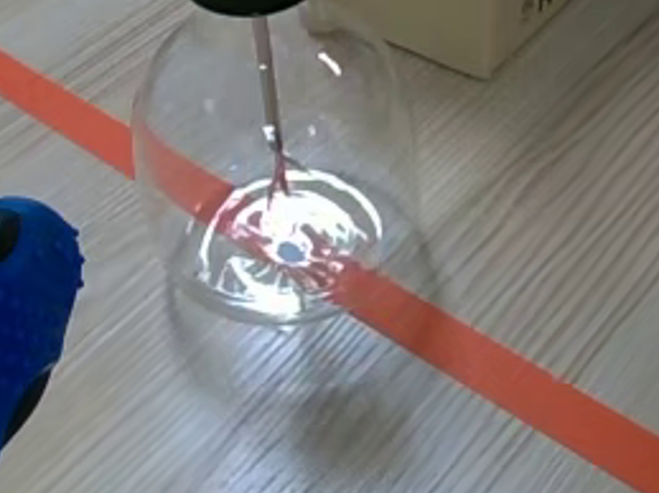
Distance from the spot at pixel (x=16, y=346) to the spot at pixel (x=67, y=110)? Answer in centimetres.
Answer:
roughly 35 cm
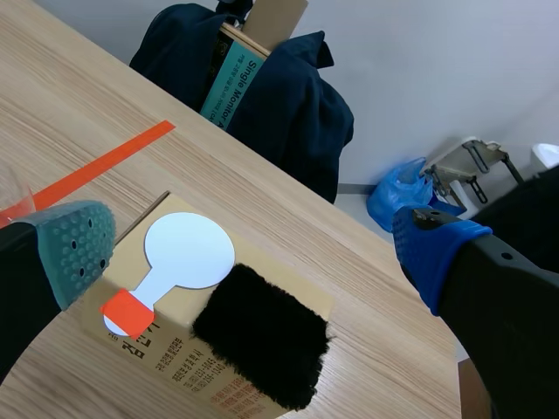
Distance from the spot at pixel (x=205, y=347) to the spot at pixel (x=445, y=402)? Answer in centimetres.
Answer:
roughly 34 cm
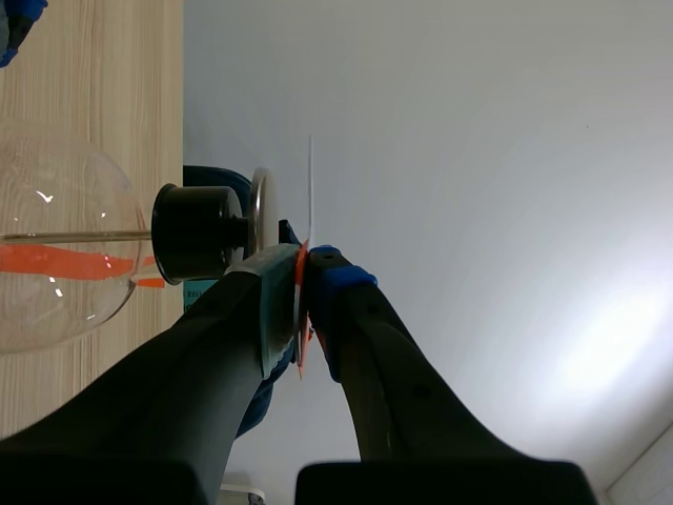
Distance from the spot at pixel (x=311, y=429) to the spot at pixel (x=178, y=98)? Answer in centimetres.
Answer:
roughly 145 cm
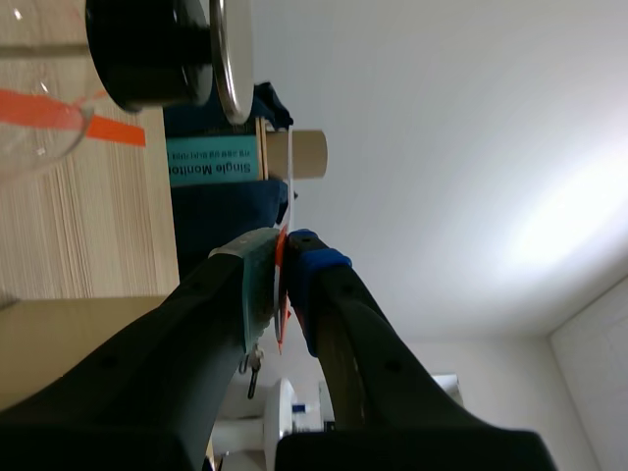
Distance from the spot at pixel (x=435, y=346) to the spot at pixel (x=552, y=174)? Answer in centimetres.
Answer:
roughly 153 cm
